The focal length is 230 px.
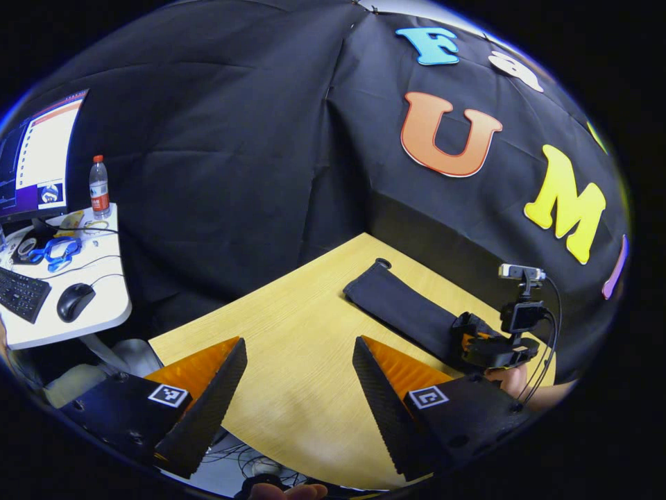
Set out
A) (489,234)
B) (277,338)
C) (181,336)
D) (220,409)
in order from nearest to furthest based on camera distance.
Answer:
(220,409) < (181,336) < (277,338) < (489,234)

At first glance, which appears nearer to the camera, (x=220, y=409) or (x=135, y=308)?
(x=220, y=409)

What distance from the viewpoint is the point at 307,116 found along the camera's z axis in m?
0.623

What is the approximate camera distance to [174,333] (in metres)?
0.254

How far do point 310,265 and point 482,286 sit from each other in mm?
559

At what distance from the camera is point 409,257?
72.7 centimetres

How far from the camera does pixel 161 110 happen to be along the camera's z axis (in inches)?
13.89

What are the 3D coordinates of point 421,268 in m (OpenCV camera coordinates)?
(0.293, 0.066, 0.689)

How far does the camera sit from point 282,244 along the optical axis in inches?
33.74

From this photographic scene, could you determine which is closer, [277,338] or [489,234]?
[277,338]

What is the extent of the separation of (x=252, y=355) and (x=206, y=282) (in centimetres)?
62.7

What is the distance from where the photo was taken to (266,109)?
0.544m

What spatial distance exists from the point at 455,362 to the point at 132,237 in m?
0.999

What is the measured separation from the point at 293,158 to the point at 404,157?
0.364 meters

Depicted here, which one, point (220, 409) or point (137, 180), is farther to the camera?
point (137, 180)

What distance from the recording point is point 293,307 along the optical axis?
39.7 centimetres

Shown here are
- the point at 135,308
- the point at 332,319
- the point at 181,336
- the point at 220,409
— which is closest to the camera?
the point at 220,409

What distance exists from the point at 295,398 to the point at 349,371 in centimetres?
10.2

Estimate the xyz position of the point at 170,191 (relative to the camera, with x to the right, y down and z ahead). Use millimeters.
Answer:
(-490, -211, 524)

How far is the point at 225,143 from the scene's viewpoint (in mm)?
544

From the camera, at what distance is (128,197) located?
0.437 meters

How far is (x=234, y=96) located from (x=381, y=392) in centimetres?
77.6

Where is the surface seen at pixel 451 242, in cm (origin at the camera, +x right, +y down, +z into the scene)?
(36.7, -2.9, 61.8)
